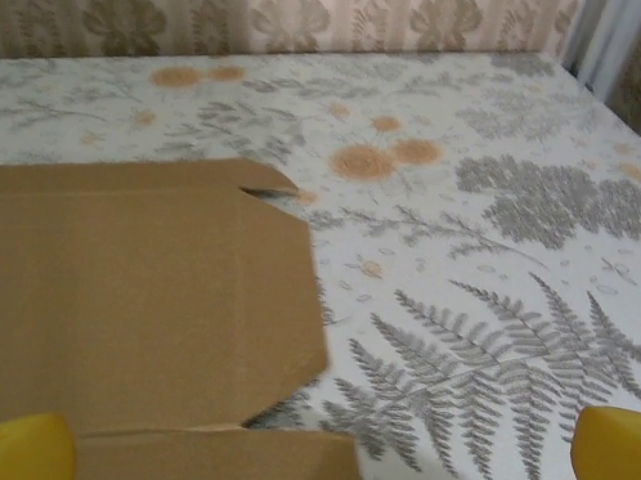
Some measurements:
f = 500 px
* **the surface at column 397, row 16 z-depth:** 45.2 cm.
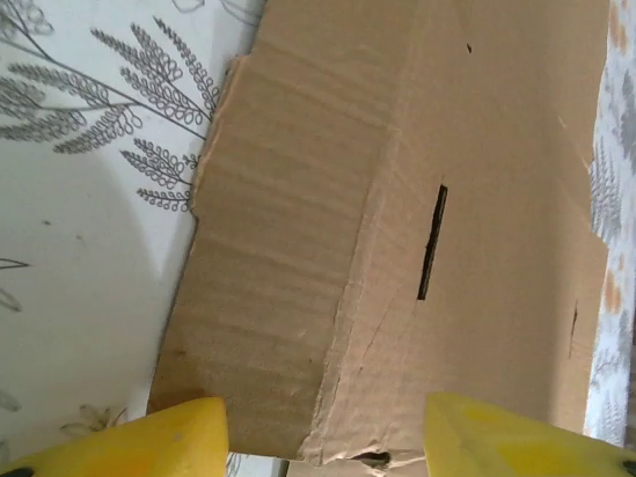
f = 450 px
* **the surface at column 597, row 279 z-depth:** 32.1 cm.
